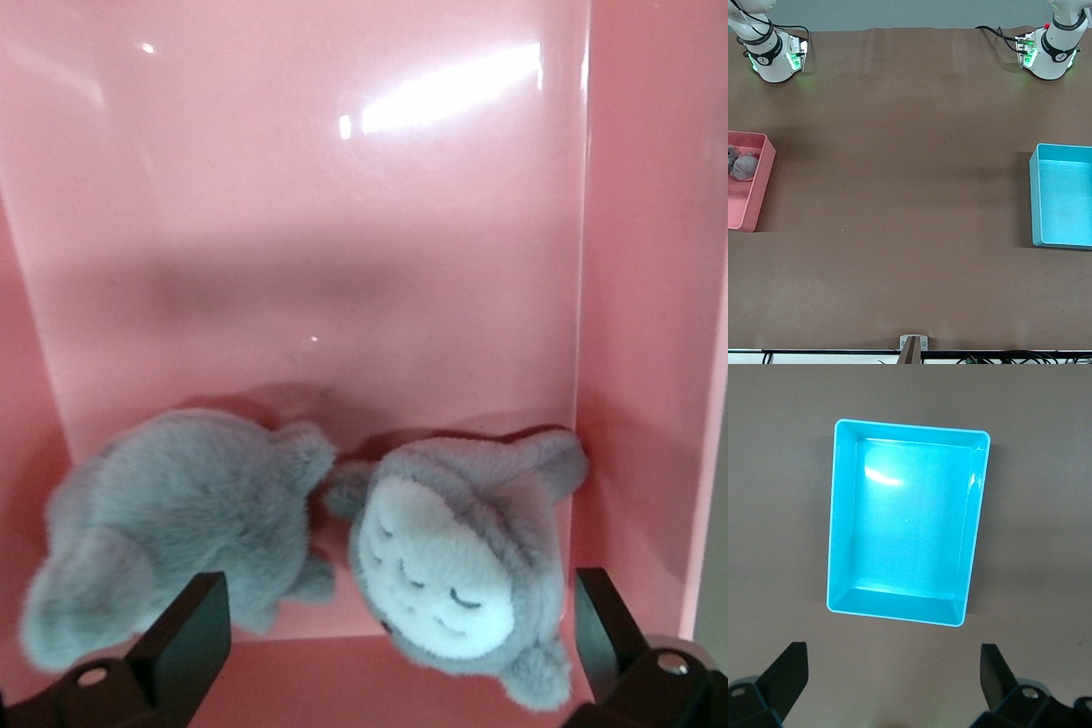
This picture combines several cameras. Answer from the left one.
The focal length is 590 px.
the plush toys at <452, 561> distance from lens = 19.5 cm
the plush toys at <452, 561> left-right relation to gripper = right
